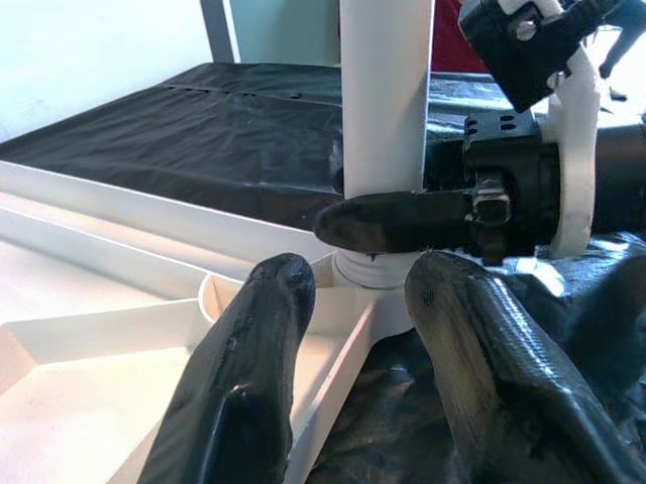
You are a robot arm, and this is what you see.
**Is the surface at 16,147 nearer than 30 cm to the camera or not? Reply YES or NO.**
NO

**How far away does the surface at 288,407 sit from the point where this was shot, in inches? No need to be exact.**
3 in

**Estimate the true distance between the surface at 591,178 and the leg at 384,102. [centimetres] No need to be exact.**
8 cm

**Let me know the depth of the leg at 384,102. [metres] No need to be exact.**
0.16 m

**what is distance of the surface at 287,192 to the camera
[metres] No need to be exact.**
0.36 m

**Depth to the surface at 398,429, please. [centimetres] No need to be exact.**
18 cm

